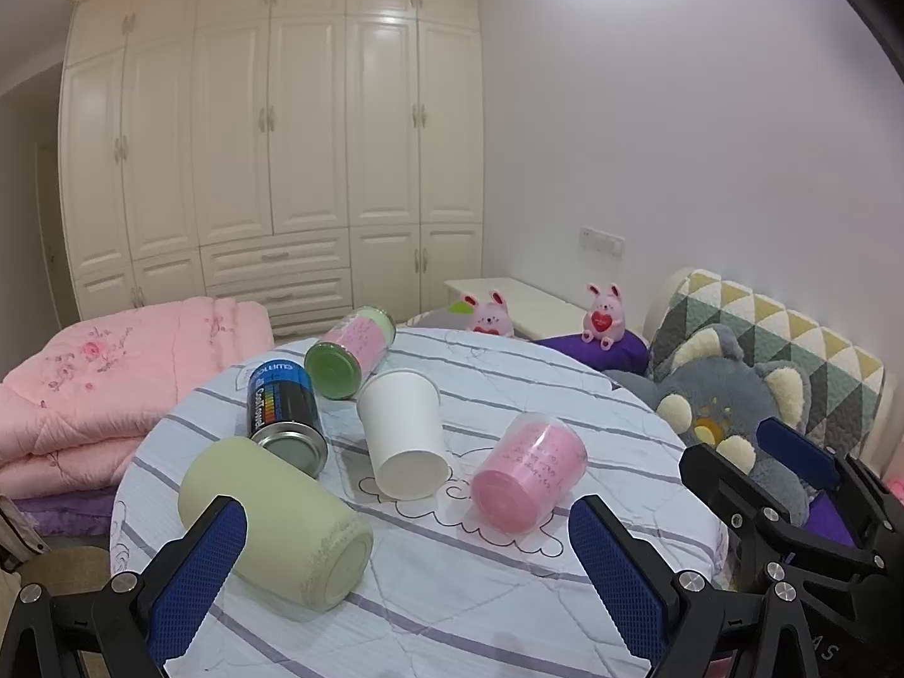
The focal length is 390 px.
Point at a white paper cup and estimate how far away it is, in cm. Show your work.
Location: (397, 405)
Edge pixels: (389, 371), (423, 497)
Span in the image = √((423 - 389)² + (497 - 371)²) = 131 px
Real span ≈ 10.2 cm
Distance from the camera = focal length × real span / span in the image = 390 × 10.2 / 131 = 30.4 cm
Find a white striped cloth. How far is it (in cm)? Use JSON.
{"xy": [475, 662], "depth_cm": 16.3}
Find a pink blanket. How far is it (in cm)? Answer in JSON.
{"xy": [74, 405], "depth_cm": 64.3}
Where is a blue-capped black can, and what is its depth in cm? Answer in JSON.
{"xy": [285, 425], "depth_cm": 27.0}
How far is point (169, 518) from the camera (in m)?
0.248
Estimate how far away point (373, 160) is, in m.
1.763
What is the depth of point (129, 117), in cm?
121.2
